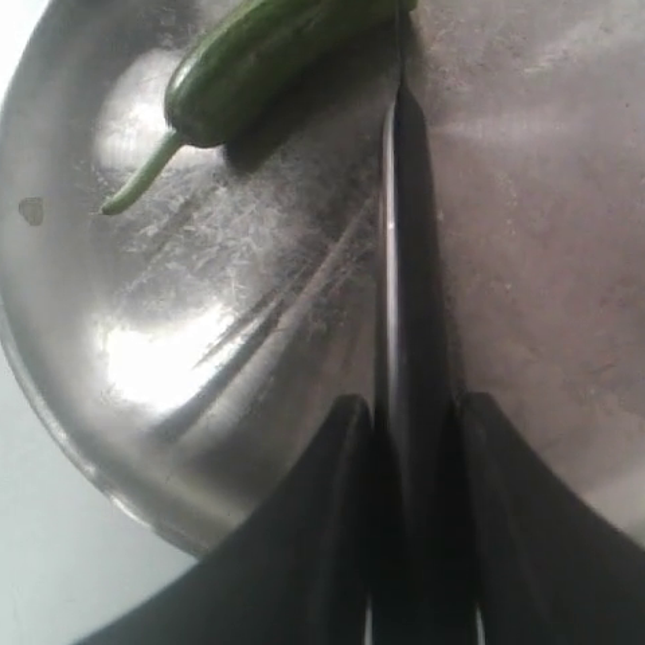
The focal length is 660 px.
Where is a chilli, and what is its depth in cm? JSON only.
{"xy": [262, 61], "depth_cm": 18.1}
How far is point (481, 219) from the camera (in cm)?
18.5
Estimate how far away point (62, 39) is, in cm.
20.8
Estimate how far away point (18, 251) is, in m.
0.192
